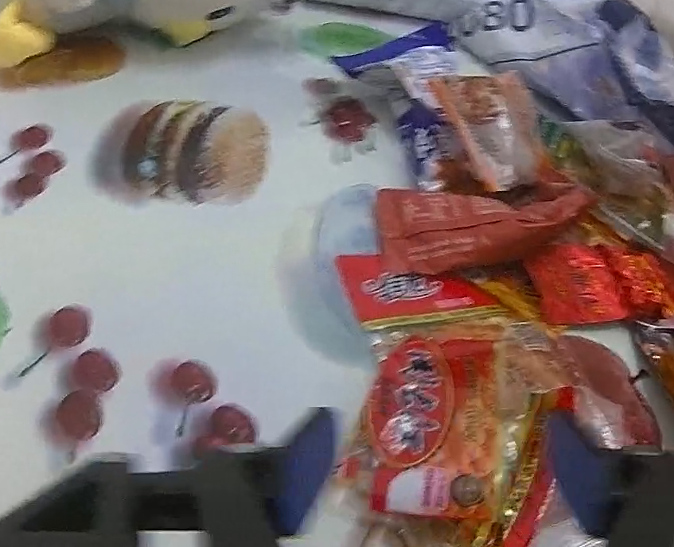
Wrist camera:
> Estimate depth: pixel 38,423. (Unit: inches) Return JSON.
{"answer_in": 7.7}
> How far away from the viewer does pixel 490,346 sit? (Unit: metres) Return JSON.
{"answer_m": 0.240}
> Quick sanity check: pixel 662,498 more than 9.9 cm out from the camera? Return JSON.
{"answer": false}
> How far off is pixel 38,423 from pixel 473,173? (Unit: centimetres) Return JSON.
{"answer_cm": 26.3}
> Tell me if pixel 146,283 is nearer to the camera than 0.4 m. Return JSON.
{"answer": true}
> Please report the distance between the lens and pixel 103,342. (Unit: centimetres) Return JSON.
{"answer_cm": 22.9}
